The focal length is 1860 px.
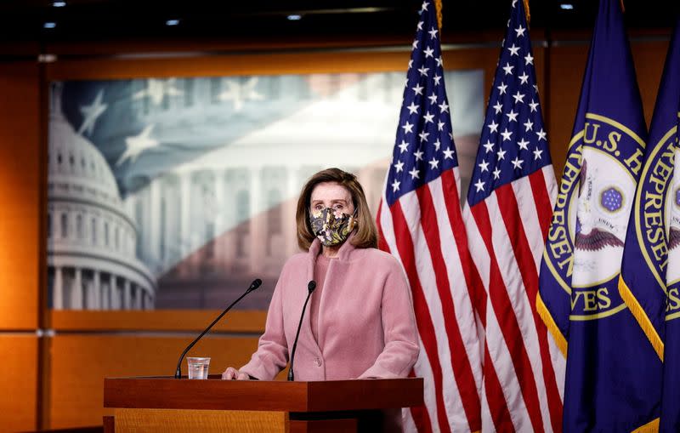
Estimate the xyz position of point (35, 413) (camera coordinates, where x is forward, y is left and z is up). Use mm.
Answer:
(11047, 1809, -1166)

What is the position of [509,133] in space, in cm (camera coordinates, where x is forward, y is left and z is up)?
(906, -83, 40)

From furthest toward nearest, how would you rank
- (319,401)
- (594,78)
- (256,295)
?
(256,295), (594,78), (319,401)

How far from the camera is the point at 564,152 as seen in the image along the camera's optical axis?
32.7 feet

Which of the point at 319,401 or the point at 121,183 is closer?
the point at 319,401

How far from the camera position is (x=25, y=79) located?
1116cm

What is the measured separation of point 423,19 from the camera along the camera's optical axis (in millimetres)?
9484

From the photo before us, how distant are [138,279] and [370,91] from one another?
176 centimetres

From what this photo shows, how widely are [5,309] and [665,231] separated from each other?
15.2 ft

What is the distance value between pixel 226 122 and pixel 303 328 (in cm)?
433

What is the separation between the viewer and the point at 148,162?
1099 centimetres

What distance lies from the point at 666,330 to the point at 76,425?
4.35 m

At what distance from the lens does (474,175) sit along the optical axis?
9.17 m

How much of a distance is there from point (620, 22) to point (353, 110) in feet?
7.86

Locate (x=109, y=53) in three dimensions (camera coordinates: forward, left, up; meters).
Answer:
(11.06, 1.37, 0.97)

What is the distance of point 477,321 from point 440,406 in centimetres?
49

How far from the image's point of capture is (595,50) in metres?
8.66

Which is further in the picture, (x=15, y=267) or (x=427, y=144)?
(x=15, y=267)

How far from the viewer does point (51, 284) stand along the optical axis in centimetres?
1108

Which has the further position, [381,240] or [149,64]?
[149,64]

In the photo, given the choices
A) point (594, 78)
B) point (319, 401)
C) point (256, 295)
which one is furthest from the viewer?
point (256, 295)

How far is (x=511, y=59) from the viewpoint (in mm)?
9172

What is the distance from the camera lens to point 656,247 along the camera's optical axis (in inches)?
320
